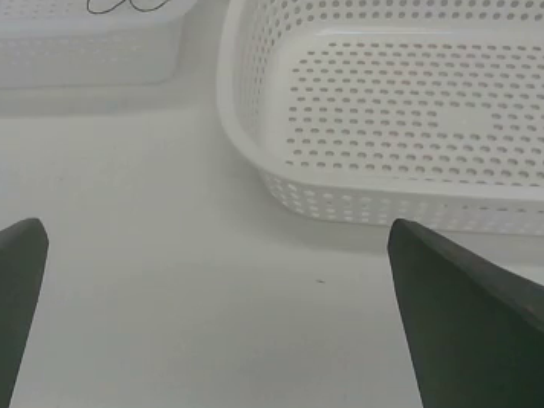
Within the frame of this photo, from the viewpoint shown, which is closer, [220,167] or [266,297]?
[266,297]

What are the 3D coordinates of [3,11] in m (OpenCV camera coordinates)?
(-0.269, -0.193, 0.564)

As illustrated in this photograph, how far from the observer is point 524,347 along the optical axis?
9.0 centimetres

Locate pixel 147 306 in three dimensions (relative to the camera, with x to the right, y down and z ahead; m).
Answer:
(-0.088, 0.071, 0.418)

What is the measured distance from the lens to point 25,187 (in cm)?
47.1

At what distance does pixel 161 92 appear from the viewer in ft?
1.702

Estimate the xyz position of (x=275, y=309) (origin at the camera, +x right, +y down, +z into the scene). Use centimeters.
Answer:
(0.2, 7.2, 41.8)

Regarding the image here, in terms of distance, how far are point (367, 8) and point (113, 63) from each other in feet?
0.725

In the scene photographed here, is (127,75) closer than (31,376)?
No

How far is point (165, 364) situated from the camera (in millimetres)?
397

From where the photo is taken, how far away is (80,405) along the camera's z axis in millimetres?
382

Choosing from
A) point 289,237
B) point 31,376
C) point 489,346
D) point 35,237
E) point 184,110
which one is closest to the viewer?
point 489,346

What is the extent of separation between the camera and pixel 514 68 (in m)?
0.500

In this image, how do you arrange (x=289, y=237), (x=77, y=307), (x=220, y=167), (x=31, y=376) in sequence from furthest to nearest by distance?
1. (x=220, y=167)
2. (x=289, y=237)
3. (x=77, y=307)
4. (x=31, y=376)

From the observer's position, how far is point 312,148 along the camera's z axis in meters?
0.462

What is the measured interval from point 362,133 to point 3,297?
382 mm

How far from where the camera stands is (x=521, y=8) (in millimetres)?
506

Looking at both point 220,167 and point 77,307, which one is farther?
point 220,167

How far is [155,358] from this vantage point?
399 millimetres

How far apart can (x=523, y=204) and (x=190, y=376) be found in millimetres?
230

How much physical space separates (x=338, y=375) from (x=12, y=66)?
344 millimetres

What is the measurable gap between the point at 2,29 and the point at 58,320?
0.693ft

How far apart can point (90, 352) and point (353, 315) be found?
18.0cm
